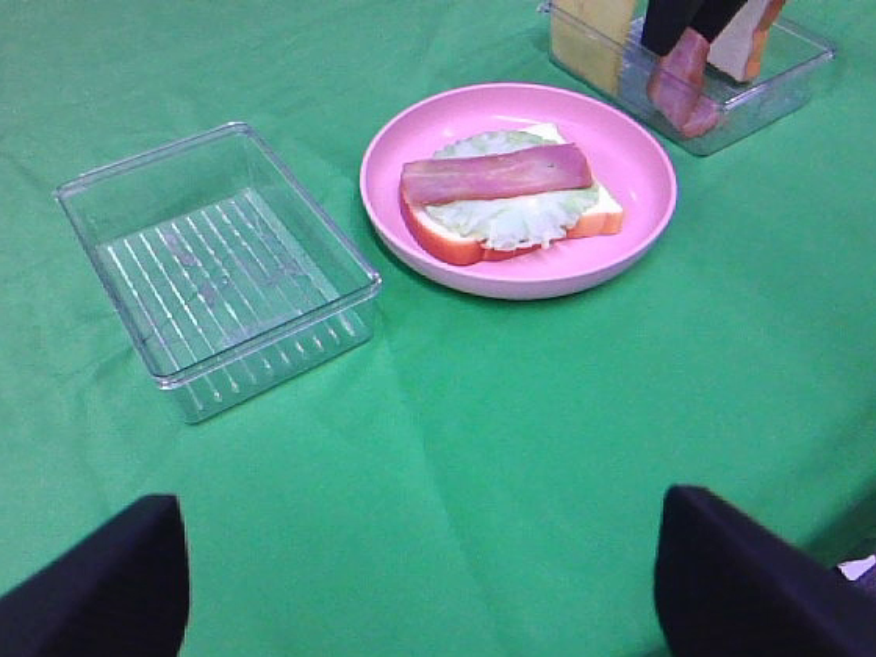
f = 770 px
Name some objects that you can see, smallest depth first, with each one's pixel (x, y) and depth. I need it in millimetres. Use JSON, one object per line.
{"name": "lettuce", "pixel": [540, 219], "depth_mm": 498}
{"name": "clear plastic container", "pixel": [227, 280], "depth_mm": 501}
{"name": "bread slice", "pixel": [606, 216], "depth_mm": 509}
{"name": "pink plate", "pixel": [621, 154], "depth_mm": 554}
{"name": "clear plastic container", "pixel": [793, 58], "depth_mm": 610}
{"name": "bread slice", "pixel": [737, 50], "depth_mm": 623}

